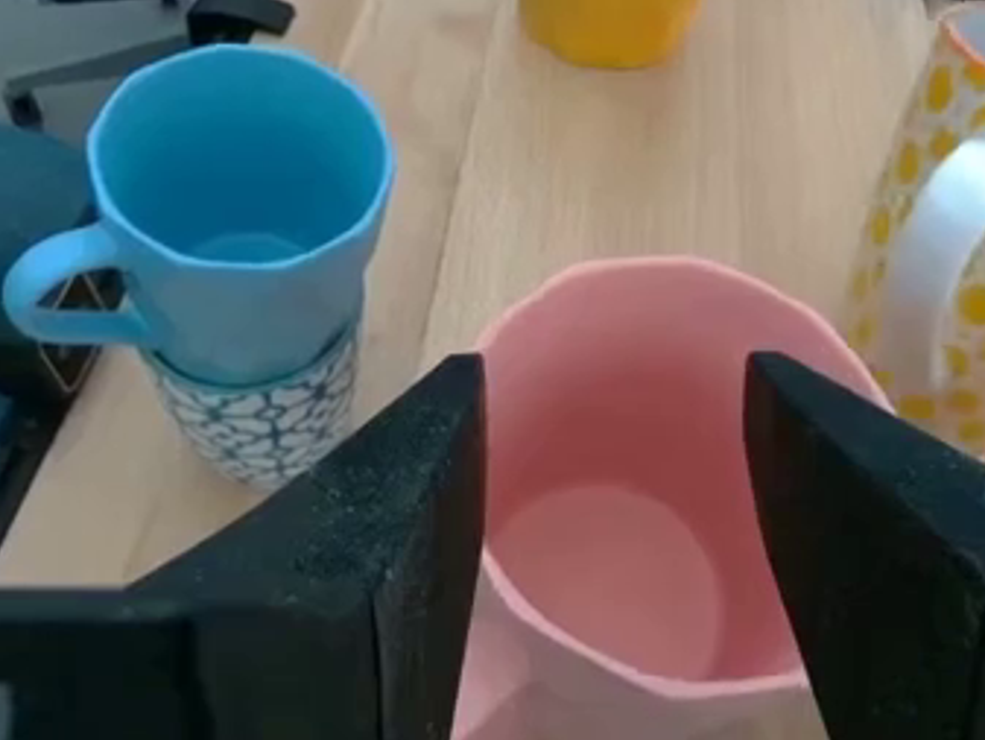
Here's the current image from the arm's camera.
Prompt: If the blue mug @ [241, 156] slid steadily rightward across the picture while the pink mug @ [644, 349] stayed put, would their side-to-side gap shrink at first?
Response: Yes.

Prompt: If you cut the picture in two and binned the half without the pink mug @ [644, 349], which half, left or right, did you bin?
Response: Left.

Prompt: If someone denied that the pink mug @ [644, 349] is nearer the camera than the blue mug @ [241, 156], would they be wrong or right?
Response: Wrong.

